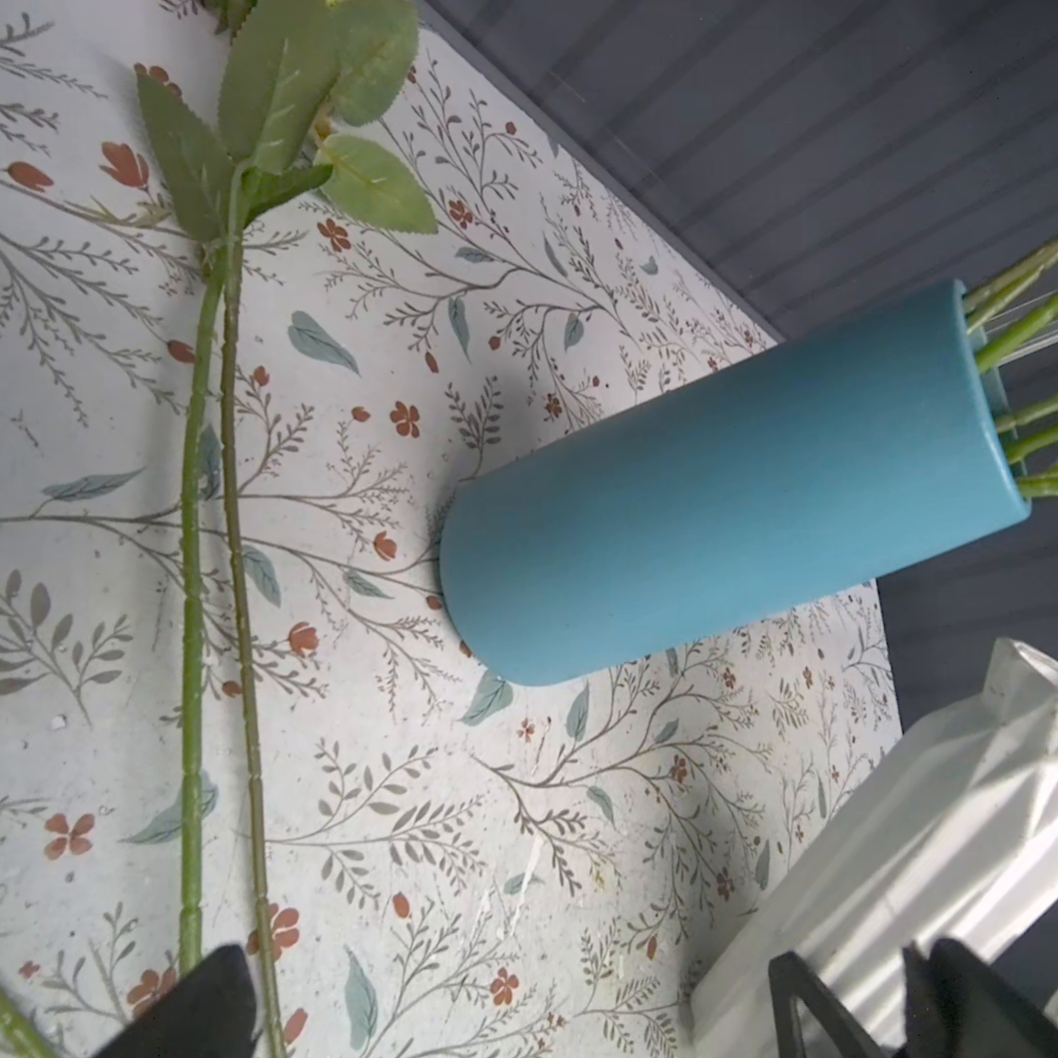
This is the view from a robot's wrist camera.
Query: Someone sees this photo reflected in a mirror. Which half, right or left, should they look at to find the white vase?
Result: left
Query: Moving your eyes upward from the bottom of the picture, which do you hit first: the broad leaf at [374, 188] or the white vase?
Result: the white vase
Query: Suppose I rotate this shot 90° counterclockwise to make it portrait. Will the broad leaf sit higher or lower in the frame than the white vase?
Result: lower
